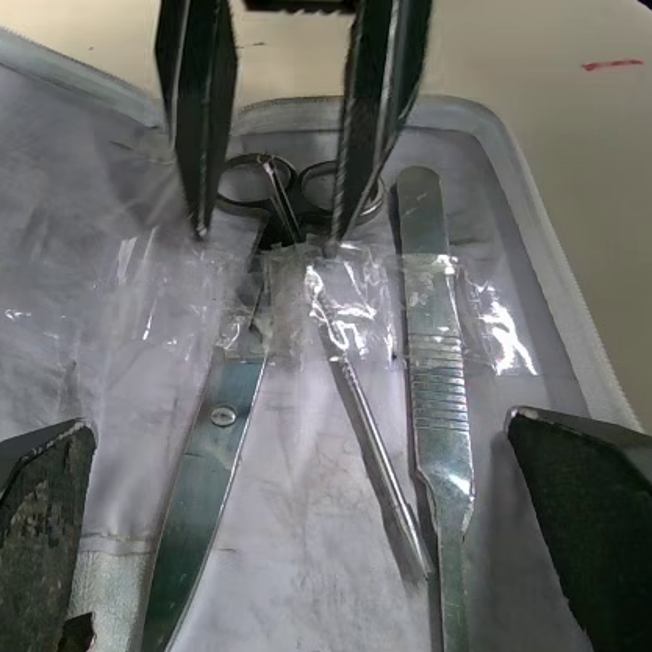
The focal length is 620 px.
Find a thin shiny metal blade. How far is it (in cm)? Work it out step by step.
Location: (388, 49)
Edge pixels: (342, 113), (404, 122)
Apparent size = sqrt((404 - 342)^2 + (122 - 113)^2) = 63 px
True size: about 1.2 cm
Depth = focal length * true size / apparent size = 620 * 1.2 / 63 = 11.8 cm
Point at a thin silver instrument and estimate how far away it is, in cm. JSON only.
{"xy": [440, 421], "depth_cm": 10.2}
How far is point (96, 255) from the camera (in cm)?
12.7
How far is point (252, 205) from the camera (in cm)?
13.8
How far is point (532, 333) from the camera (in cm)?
11.5
